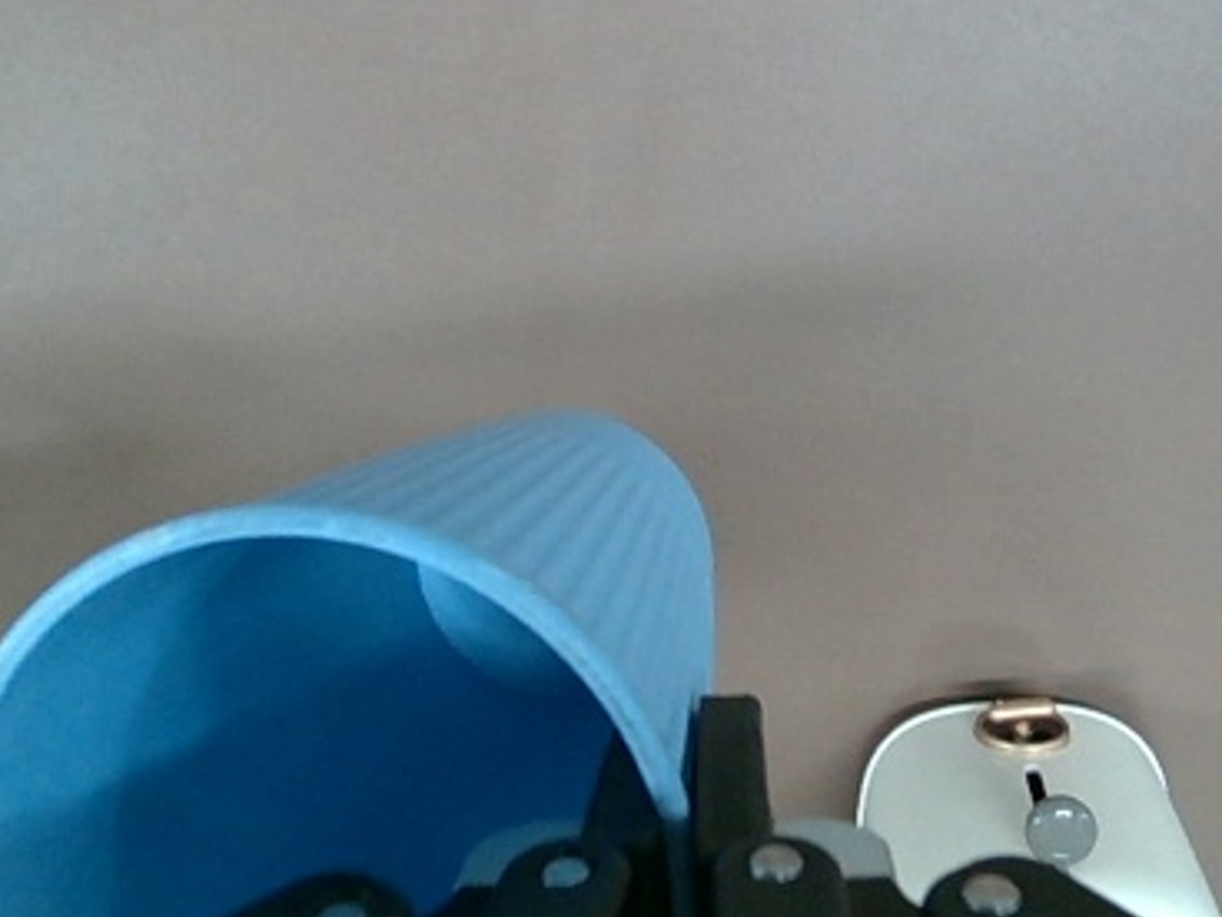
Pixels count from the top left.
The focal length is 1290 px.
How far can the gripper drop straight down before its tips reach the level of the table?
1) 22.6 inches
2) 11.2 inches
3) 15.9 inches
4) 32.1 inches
3
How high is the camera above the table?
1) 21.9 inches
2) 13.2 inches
1
